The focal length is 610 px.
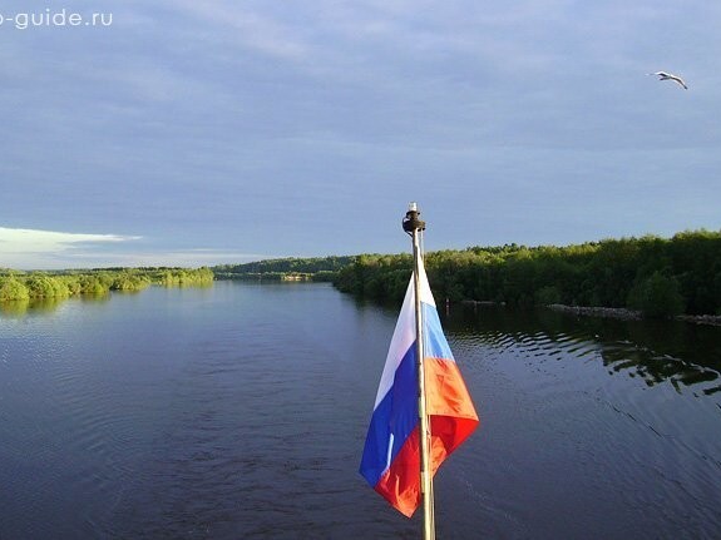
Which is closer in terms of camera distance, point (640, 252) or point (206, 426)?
point (206, 426)

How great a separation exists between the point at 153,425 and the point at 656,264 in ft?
164

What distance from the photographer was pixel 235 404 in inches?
852

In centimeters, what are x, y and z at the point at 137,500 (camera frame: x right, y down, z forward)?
(-481, 498, 1326)

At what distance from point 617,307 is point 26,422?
54533mm

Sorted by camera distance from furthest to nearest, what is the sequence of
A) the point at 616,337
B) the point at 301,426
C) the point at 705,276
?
the point at 705,276 → the point at 616,337 → the point at 301,426

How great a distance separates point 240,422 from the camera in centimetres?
1912

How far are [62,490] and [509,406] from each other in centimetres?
1407

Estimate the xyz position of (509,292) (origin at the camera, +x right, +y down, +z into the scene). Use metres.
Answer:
(18.38, 2.79, 75.57)

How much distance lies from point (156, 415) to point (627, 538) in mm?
14837

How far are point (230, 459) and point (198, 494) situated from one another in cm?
228

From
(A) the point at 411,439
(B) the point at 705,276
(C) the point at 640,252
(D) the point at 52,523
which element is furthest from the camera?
(C) the point at 640,252

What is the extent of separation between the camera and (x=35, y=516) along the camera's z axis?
501 inches

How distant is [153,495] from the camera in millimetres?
13482

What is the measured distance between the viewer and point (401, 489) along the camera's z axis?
535 centimetres

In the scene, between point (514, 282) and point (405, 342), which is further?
point (514, 282)

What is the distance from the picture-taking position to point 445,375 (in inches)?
216

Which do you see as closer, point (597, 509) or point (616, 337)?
point (597, 509)

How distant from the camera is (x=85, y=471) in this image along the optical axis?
49.9 feet

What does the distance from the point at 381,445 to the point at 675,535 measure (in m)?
8.84

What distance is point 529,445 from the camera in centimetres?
1684

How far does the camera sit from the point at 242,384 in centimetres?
2525

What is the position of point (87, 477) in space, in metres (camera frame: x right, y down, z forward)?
(-6.56, 5.00, 14.76)
